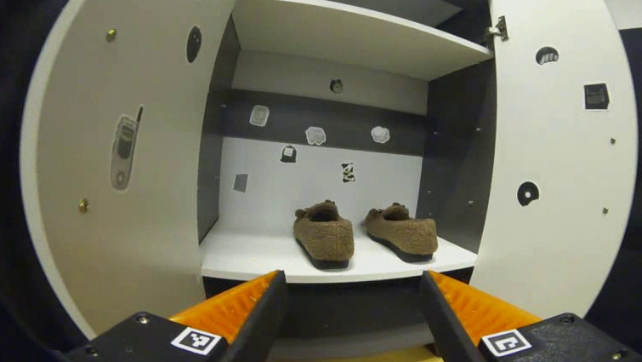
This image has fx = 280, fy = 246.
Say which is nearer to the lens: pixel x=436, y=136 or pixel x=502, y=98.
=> Pixel x=502, y=98.
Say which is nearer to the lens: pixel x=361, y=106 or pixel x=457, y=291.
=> Pixel x=457, y=291.
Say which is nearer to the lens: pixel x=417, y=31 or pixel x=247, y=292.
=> Pixel x=247, y=292.
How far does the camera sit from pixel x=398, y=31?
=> 37.7 cm.
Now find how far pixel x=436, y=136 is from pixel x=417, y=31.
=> 29.5 cm.
